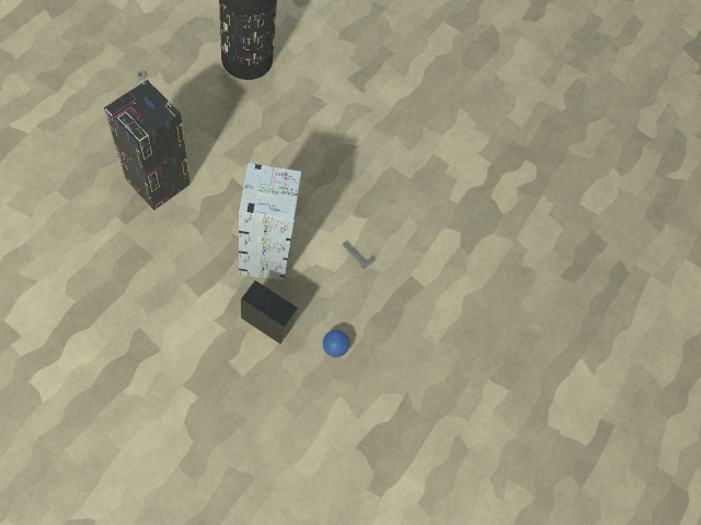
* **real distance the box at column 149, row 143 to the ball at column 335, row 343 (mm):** 373
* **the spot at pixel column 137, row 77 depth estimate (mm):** 1146
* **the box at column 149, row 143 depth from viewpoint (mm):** 907
